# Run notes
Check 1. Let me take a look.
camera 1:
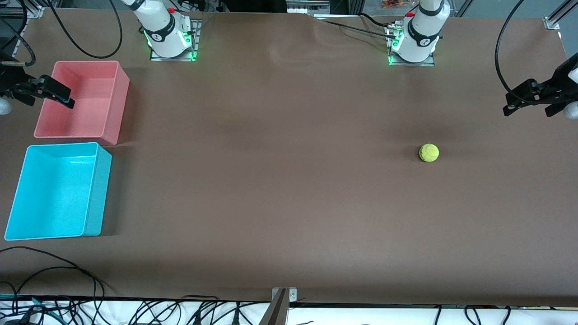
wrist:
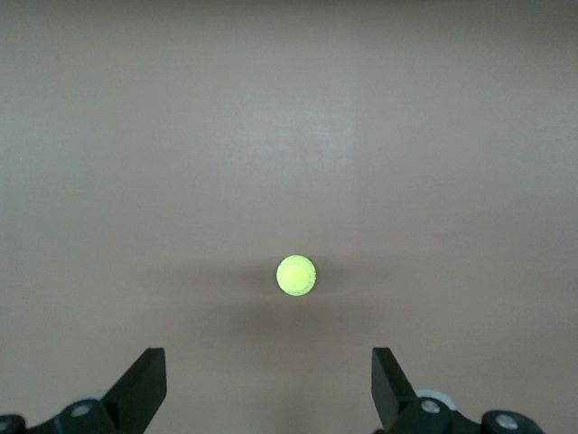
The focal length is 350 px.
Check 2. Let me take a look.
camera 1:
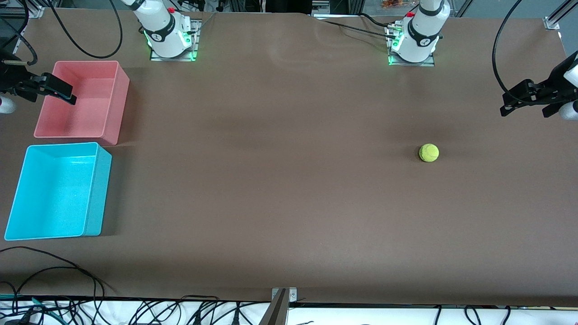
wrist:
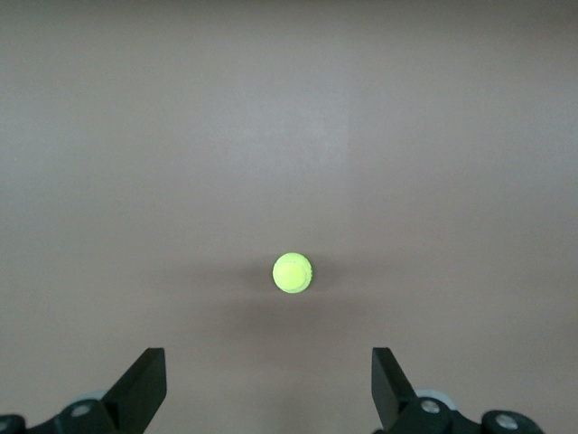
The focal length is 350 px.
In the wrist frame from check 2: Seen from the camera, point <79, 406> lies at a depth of 10 centimeters.
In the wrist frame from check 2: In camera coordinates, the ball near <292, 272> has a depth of 56 centimeters.
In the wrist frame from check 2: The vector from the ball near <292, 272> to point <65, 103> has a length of 48 centimeters.
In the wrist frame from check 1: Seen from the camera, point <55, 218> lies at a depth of 60 centimeters.
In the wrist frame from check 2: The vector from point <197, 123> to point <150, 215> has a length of 18 centimeters.
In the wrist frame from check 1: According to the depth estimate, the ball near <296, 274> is 56 centimeters from the camera.
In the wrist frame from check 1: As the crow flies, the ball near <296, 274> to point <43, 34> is 58 centimeters.
